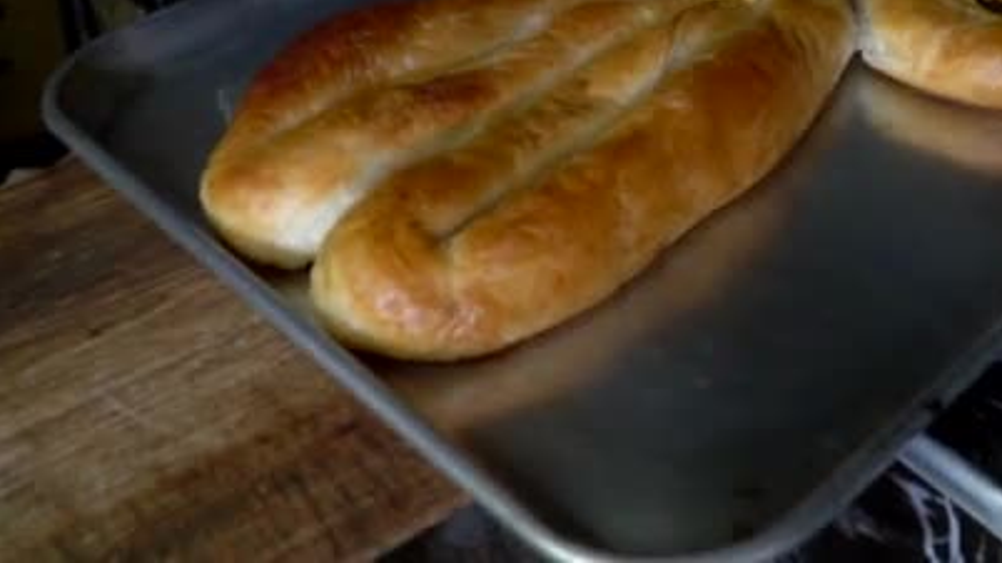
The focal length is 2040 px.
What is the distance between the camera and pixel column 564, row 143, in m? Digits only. 0.777
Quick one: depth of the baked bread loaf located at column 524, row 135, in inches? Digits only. 30.3
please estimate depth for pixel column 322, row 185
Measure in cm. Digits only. 75.7
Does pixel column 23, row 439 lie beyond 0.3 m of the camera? Yes
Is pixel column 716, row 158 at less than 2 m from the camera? Yes
